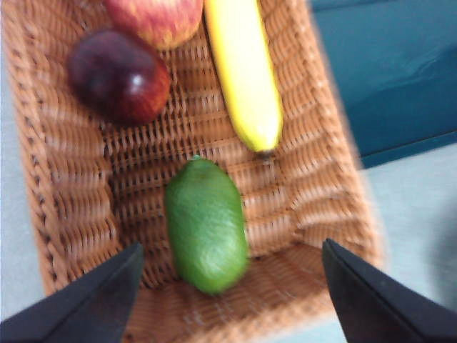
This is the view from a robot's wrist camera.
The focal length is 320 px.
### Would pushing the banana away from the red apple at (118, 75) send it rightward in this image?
yes

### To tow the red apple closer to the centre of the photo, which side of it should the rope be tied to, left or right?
right

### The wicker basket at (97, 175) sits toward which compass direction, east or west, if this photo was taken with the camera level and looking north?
west

